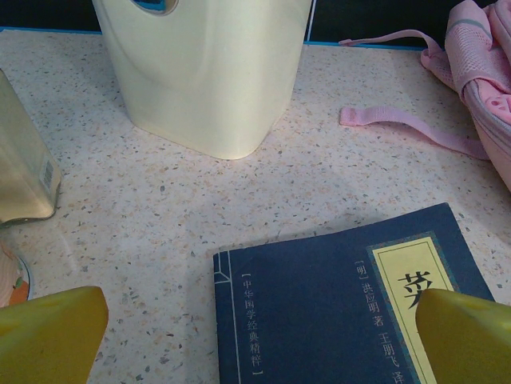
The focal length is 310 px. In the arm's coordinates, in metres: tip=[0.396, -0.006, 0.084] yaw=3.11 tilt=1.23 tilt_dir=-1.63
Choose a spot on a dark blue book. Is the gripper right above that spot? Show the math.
Dark blue book: at (316, 310)
Where the gripper would land: (247, 364)
Gap right in the image ~ 0.033 m
Gap up in the image ~ 0.024 m
Image right, in the arm's axes = (cos(yaw), sin(yaw)) = (cos(3.11), sin(3.11)) = (-1.000, 0.032)
Image up, in the arm's axes = (-sin(yaw), cos(yaw)) = (-0.032, -1.000)
Move = gap right * image right + gap up * image up = 0.033 * (-1.000, 0.032) + 0.024 * (-0.032, -1.000) = (-0.034, -0.023) m
Target = tip + move = (0.396, -0.006) + (-0.034, -0.023) = (0.362, -0.029) m
Distance to move = sqrt((-0.034)**2 + (-0.023)**2) = 0.041 m
Lined up (within 0.02 m)? 0.041 >= 0.02, so no
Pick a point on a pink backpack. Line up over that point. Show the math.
Pink backpack: at (474, 67)
Where the gripper would land: (247, 364)
Gap right in the image ~ 0.192 m
Gap up in the image ~ 0.232 m
Image right, in the arm's axes = (cos(yaw), sin(yaw)) = (cos(3.11), sin(3.11)) = (-1.000, 0.032)
Image up, in the arm's axes = (-sin(yaw), cos(yaw)) = (-0.032, -1.000)
Move = gap right * image right + gap up * image up = 0.192 * (-1.000, 0.032) + 0.232 * (-0.032, -1.000) = (-0.199, -0.226) m
Target = tip + move = (0.396, -0.006) + (-0.199, -0.226) = (0.197, -0.232) m
Distance to move = sqrt((-0.199)**2 + (-0.226)**2) = 0.301 m
Lined up before moving (within 0.02 m)? 0.301 >= 0.02, so no
